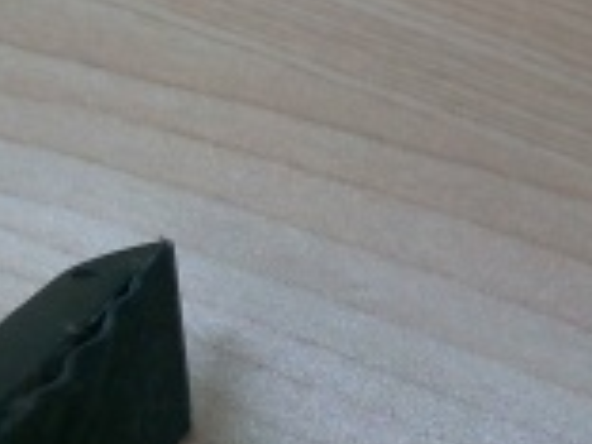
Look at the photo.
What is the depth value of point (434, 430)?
Looks like 0.100 m.
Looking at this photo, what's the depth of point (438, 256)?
Looks like 0.110 m.
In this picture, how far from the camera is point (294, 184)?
0.118 m or so.
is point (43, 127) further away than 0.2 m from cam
nope
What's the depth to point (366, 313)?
Depth: 0.108 m.
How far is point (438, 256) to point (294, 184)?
About 0.023 m, straight-line.
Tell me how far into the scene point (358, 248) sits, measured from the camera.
Roughly 0.113 m.
